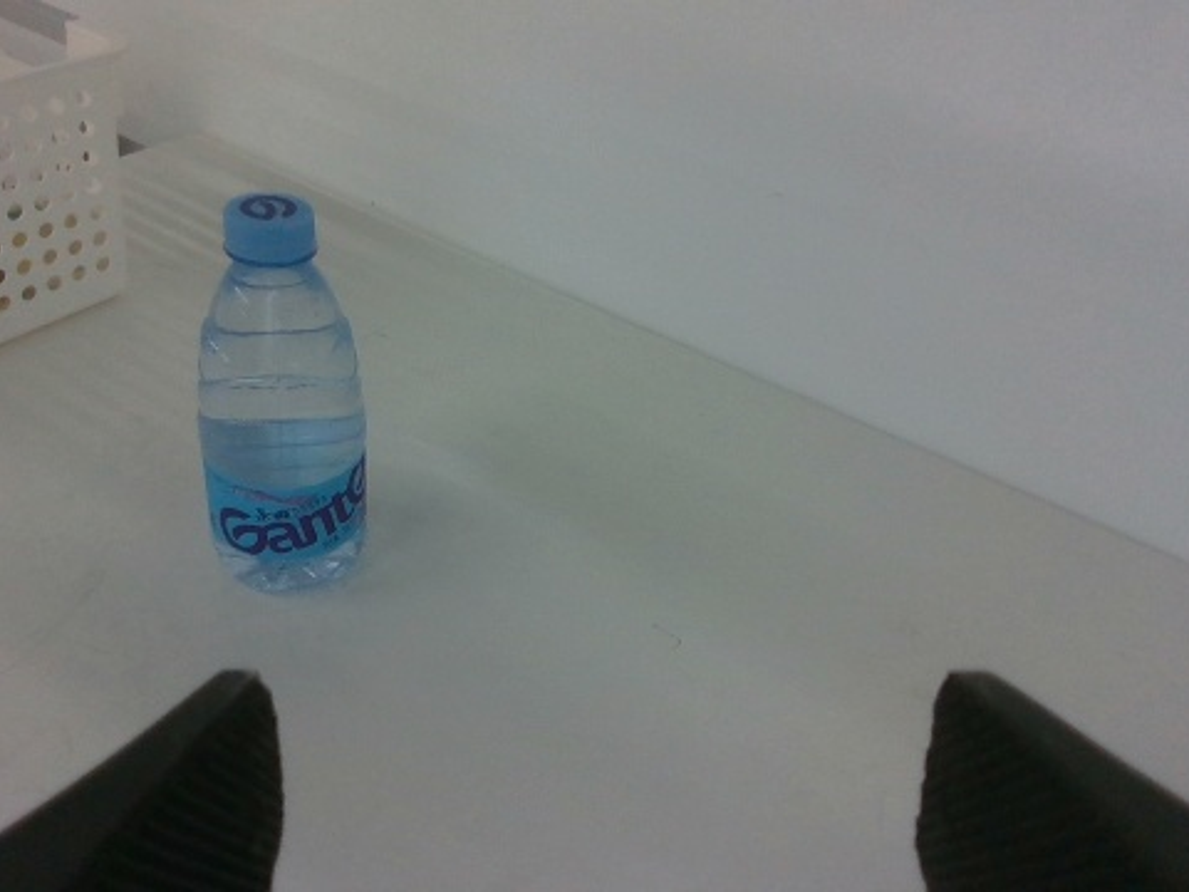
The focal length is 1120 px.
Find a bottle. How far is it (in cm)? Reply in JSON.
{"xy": [283, 429], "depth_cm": 41.9}
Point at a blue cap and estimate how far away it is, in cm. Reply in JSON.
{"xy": [271, 239], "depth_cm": 38.3}
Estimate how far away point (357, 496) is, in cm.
46.3
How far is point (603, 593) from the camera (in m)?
0.499
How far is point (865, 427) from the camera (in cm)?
62.4
